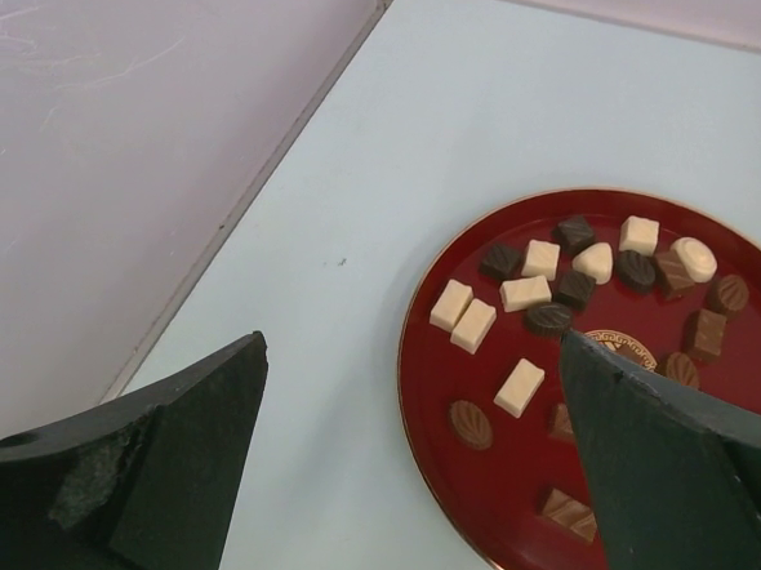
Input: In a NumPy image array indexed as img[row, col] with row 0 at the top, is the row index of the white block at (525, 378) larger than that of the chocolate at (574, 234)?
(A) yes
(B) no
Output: (A)
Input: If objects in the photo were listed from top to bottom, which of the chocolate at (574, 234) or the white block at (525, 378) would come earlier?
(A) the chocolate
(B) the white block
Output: (A)
